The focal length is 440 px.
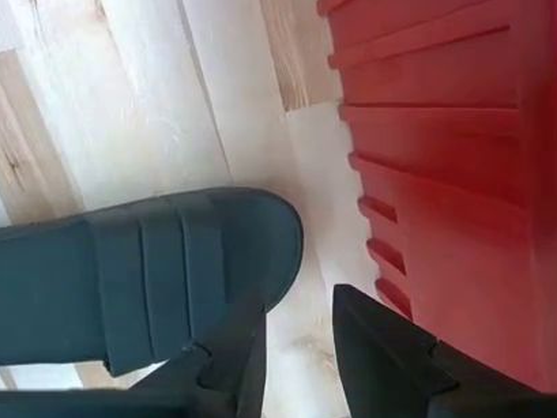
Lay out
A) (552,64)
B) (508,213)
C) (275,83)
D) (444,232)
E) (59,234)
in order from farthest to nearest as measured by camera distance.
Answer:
(275,83) → (59,234) → (444,232) → (508,213) → (552,64)

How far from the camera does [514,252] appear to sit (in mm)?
151

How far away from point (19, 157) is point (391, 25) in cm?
21.1

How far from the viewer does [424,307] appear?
0.245m

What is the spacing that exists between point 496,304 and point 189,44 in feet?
0.689

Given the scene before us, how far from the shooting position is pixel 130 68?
0.835 ft

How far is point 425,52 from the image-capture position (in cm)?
17.8

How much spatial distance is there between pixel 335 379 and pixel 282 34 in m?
0.248

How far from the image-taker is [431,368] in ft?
0.216

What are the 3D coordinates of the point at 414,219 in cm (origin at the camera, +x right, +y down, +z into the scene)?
(6.9, 0.6, 22.9)

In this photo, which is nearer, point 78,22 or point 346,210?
point 78,22

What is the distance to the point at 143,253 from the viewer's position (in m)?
0.218

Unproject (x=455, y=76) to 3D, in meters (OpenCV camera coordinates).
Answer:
(0.063, -0.047, 0.162)

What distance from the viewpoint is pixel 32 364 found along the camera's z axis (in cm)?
24.9

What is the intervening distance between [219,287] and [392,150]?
118 millimetres

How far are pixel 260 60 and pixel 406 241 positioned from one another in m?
0.139

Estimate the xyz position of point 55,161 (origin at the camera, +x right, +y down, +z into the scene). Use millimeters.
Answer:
(-131, -28, 253)

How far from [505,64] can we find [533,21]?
0.026 m

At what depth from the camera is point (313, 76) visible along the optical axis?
0.931ft

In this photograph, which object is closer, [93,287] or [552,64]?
[552,64]

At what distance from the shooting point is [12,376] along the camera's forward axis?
0.890 feet

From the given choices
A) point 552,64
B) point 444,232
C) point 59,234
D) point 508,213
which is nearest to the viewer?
point 552,64

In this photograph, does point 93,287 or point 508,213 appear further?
point 93,287
